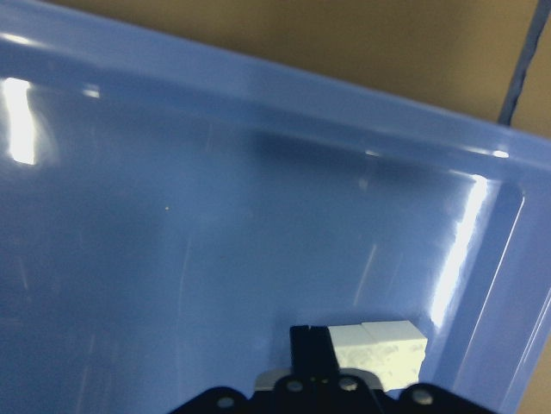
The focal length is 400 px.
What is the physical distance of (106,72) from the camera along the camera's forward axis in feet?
0.442

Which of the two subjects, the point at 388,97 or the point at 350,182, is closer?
the point at 388,97

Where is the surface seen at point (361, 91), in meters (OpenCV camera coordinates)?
(0.033, -0.046, 0.156)

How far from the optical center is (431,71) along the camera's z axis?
19.8 cm

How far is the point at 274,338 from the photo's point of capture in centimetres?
21.6

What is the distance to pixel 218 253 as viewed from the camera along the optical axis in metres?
0.192

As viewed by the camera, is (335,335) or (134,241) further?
(335,335)

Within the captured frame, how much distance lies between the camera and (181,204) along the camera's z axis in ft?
0.588

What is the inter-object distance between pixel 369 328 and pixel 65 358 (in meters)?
0.154

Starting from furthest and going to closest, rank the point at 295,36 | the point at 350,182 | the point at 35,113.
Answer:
the point at 350,182 → the point at 295,36 → the point at 35,113

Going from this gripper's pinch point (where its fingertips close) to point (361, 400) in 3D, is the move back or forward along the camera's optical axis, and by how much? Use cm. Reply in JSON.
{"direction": "back", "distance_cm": 5.4}

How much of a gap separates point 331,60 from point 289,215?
0.243 ft

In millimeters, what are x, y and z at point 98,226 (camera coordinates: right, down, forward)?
(-77, 8, 171)

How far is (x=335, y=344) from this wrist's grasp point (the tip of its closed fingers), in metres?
0.051

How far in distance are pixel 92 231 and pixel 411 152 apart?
154mm

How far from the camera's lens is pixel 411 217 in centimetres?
21.9

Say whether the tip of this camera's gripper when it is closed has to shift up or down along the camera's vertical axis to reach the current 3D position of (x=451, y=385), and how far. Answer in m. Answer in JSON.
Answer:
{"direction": "down", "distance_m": 0.061}

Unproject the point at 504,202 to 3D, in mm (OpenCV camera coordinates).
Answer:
(133, -4, 235)

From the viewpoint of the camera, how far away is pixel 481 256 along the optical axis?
0.798 feet

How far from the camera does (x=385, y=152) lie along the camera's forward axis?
20.0 cm

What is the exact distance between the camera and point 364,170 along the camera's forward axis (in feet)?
0.661

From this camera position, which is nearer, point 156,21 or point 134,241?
point 156,21

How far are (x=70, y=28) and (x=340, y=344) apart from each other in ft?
0.590

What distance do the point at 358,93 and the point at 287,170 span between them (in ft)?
0.166

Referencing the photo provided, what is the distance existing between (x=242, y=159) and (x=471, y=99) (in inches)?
4.96

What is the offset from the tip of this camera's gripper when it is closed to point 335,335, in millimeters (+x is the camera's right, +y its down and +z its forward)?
(18, 10, 52)

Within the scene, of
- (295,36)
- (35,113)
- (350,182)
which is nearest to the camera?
(35,113)
